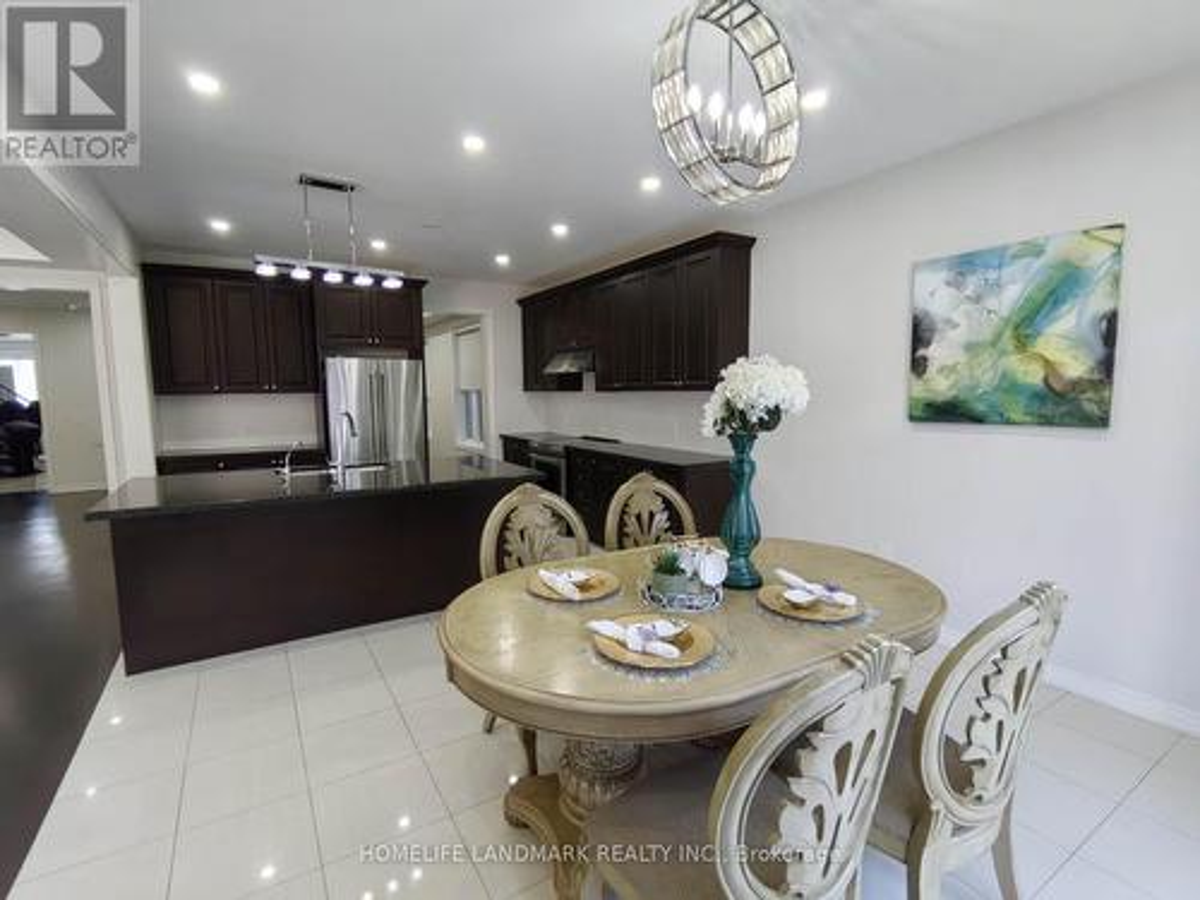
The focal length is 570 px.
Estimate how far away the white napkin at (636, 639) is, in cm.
149.8
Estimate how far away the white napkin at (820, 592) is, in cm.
176.7
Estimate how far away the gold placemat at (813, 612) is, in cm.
170.5
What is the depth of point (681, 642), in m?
1.433
